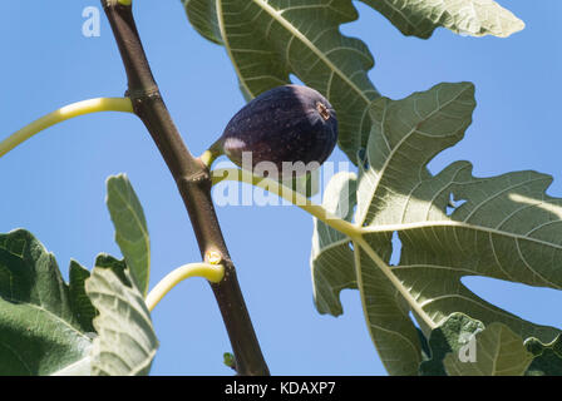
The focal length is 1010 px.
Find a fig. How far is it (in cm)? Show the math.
Location: (282, 132)
Edge pixels: (221, 145), (336, 119)
Size in pixels = sqrt((336 - 221)^2 + (145 - 119)^2) = 118 px
True size ≈ 5.0 cm
Depth = focal length * true size / size in pixels = 1010 * 5.0 / 118 = 42.8 cm
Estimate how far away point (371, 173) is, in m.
0.48
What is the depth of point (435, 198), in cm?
47.4
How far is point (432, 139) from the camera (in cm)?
47.2
